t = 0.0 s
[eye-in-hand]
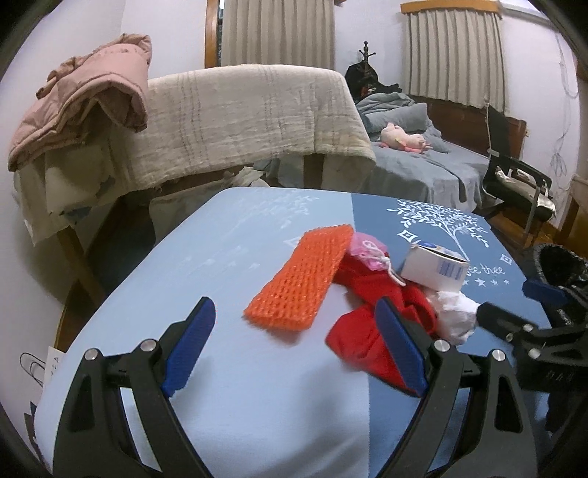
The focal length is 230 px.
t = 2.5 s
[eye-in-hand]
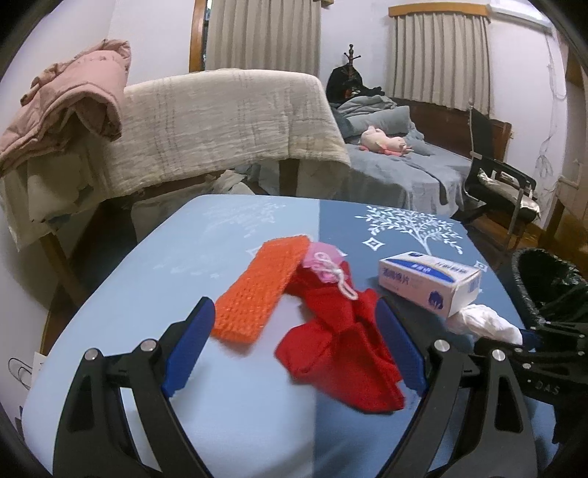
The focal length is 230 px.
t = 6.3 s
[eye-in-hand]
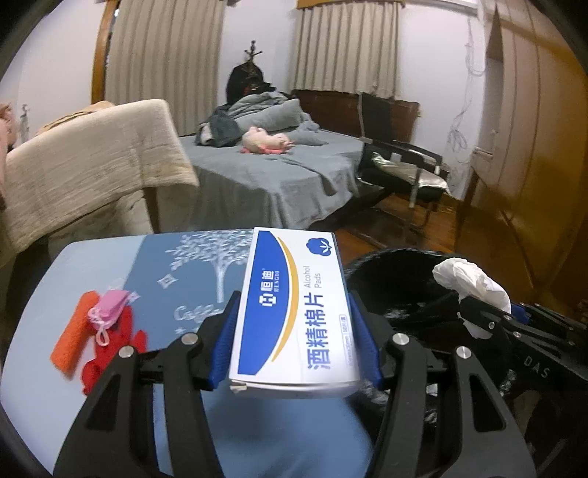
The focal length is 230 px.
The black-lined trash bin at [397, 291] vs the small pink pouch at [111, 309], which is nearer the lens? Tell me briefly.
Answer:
That's the small pink pouch.
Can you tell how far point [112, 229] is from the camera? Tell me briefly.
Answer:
Its depth is about 126.4 cm.
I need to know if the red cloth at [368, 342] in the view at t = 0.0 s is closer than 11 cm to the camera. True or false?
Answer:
false
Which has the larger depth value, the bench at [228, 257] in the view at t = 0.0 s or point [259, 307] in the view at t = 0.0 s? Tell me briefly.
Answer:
The bench at [228, 257] in the view at t = 0.0 s is the farther one.
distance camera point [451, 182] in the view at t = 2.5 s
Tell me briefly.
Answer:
It's roughly 102.4 cm from the lens.
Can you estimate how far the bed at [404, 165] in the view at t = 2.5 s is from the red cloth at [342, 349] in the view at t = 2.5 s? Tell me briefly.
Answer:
Straight line: 103.6 cm.
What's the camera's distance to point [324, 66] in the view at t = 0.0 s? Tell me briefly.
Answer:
Looks like 223.5 cm.
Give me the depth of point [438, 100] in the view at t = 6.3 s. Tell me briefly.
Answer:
The depth is 174.2 cm.
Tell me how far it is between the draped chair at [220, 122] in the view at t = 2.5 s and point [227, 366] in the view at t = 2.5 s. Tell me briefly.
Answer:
Approximately 54.0 cm.
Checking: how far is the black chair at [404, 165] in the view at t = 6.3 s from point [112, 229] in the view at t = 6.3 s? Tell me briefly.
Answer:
About 208.3 cm.
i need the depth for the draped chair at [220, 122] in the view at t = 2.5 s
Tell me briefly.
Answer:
49.2 cm from the camera.
